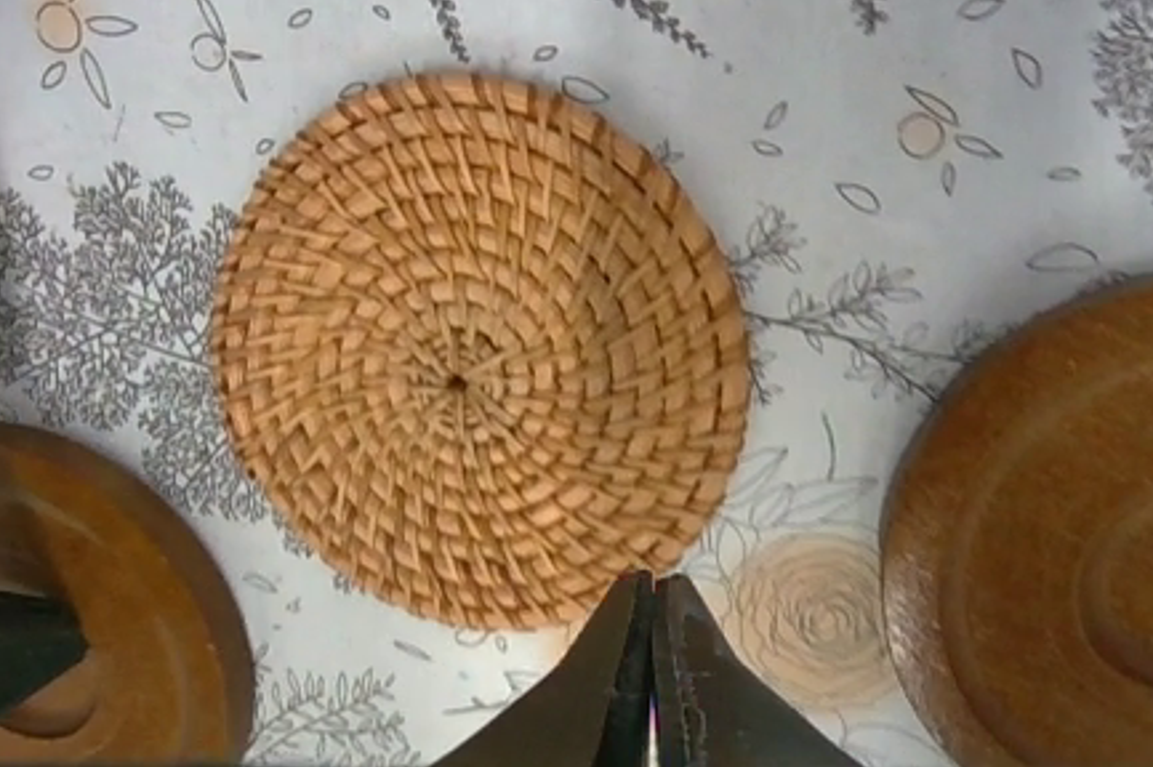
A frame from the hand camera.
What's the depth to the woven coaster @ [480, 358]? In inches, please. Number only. 7.7
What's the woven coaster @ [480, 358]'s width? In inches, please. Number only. 4.1
